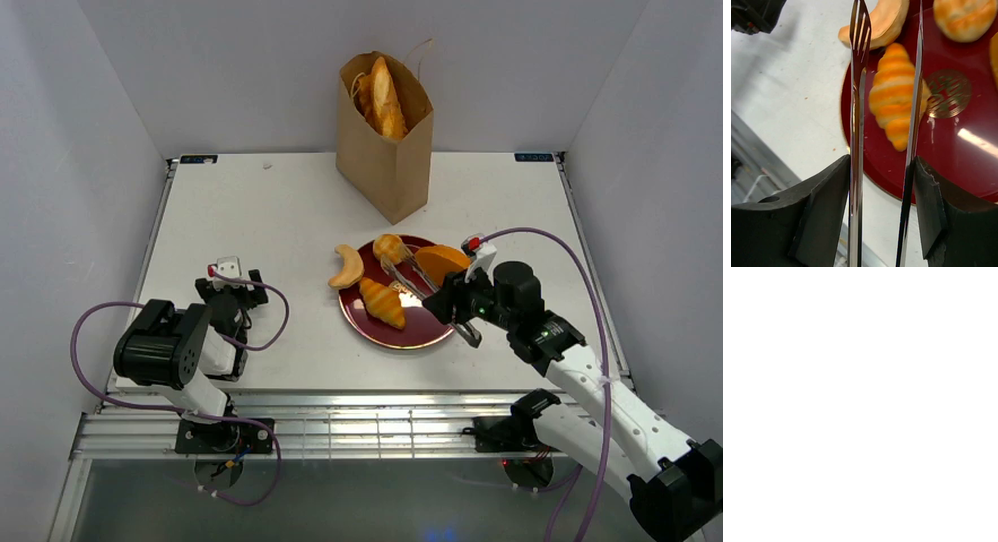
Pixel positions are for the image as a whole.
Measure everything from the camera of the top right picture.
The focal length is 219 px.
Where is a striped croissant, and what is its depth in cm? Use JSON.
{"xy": [894, 102], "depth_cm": 27.0}
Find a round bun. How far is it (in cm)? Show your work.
Location: (964, 16)
Edge pixels: (935, 21), (993, 21)
Size in pixels = 993 - 935 = 58 px
True size ≈ 7.1 cm
Depth = focal length * true size / size in pixels = 219 * 7.1 / 58 = 26.8 cm
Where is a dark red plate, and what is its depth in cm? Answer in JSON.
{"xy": [980, 161], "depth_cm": 26.4}
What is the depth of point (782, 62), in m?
0.432
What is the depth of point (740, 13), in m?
0.350
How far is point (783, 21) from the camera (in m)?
0.457
